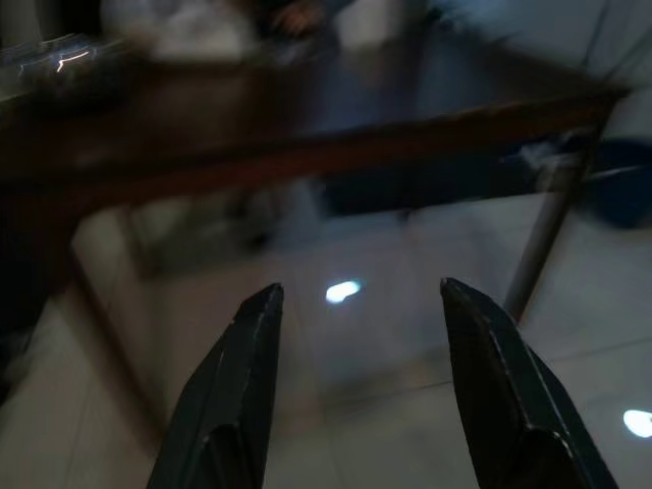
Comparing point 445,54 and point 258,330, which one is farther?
point 445,54

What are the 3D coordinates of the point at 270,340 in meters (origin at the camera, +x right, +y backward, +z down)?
(-0.013, -0.094, 0.021)

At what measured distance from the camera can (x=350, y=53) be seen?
2.942 feet

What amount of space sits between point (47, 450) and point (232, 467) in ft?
3.355

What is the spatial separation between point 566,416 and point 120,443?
0.989 metres

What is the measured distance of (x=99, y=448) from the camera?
0.843 metres

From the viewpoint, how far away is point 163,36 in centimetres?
77.1

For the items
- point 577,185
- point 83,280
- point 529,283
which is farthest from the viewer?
point 529,283

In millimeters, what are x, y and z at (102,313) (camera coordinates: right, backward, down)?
(-331, -608, 99)

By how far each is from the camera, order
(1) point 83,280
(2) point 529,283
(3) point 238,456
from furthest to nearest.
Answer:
(2) point 529,283
(1) point 83,280
(3) point 238,456

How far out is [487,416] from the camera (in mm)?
80

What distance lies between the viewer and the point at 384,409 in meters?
0.891

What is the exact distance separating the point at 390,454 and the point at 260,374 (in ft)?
2.752

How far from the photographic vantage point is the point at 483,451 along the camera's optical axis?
81 millimetres

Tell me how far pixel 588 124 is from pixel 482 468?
795mm

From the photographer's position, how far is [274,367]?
0.318ft

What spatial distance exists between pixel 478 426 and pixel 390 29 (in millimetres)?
1027

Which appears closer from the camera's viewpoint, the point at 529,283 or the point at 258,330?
the point at 258,330

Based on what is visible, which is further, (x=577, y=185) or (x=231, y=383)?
(x=577, y=185)

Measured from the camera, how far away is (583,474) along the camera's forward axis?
0.200 feet

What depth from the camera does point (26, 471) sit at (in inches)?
32.03

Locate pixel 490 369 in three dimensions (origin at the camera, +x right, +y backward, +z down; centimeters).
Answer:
(3.0, -7.8, 2.3)
